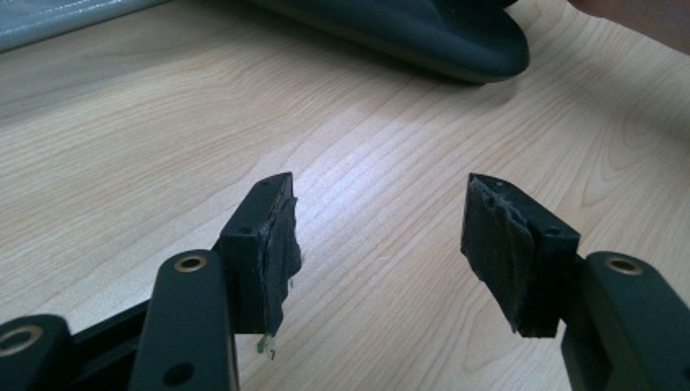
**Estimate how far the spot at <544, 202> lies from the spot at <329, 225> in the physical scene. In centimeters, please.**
12.7 cm

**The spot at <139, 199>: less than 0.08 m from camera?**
no

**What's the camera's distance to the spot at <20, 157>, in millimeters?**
143 mm

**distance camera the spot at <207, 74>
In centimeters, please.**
18.5 cm

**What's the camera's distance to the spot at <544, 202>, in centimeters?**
20.1 cm

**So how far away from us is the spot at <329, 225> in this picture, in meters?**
0.162 m

